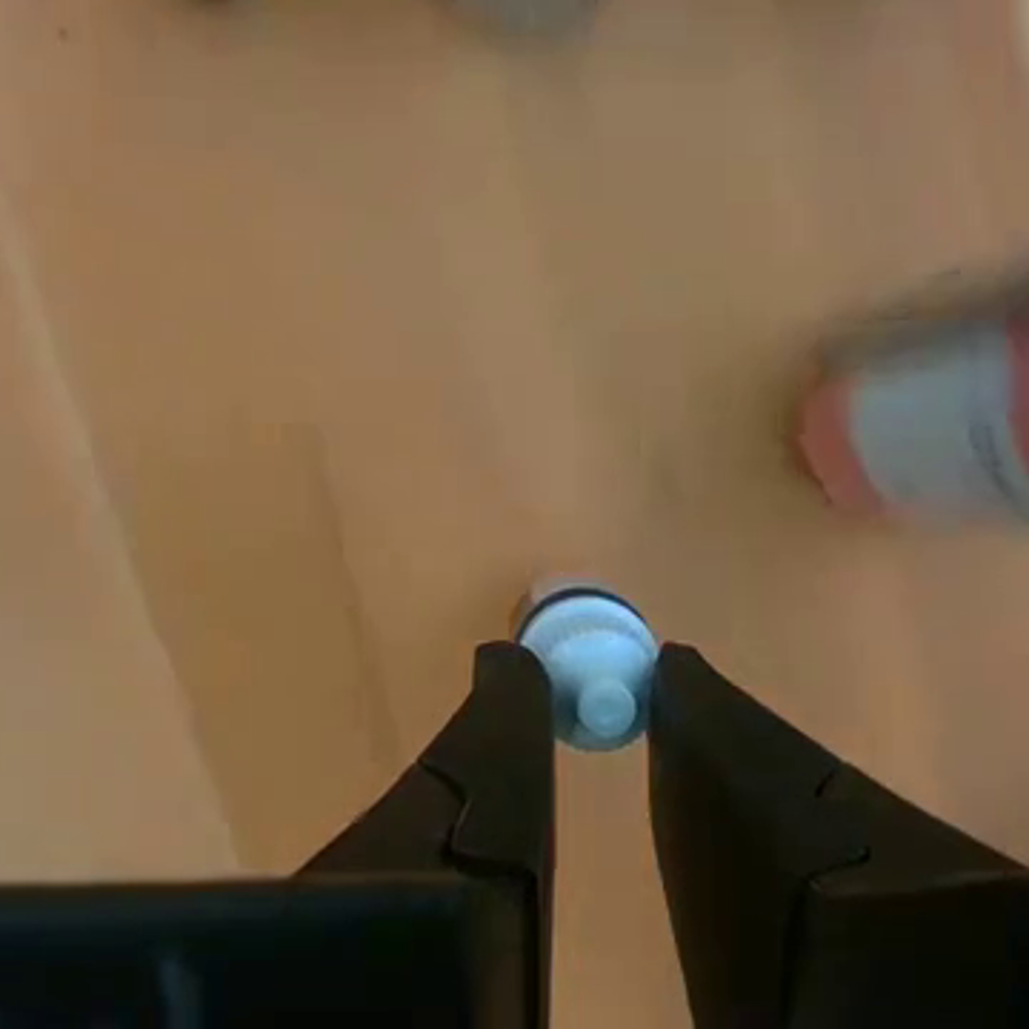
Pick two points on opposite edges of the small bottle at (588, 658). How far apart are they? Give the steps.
Actual span ~ 1.9 cm
Opposite edges: (588, 587), (588, 750)
Apparent span = 750 - 587 = 163 px
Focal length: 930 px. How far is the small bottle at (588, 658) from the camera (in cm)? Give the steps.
Depth = focal length * actual span / apparent span = 930 * 1.9 / 163 = 10.8 cm
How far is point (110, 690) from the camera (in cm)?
15.0
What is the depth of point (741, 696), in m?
0.090
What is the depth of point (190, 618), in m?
0.150
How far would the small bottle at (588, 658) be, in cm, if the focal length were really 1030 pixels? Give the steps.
Depth = focal length * actual span / apparent span = 1030 * 1.9 / 163 = 12.0 cm
